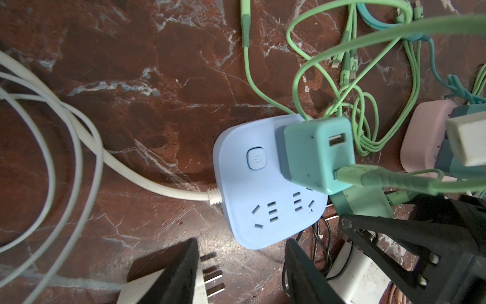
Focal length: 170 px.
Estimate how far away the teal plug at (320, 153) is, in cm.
9.1
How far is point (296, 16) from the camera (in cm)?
16.8
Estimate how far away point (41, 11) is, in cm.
10.6
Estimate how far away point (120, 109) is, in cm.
12.5
